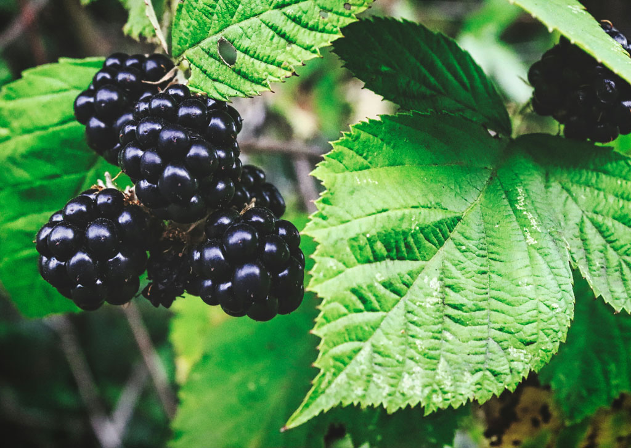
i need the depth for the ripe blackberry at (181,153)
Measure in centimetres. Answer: 9.5 centimetres or so.
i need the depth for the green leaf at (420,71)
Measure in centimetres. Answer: 11.9 centimetres or so.
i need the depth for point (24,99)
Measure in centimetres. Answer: 13.1 centimetres or so.
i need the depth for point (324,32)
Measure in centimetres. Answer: 10.1 centimetres or so.
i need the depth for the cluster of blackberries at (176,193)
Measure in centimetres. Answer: 9.4 centimetres or so.
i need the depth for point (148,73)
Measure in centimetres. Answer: 11.0 centimetres or so.
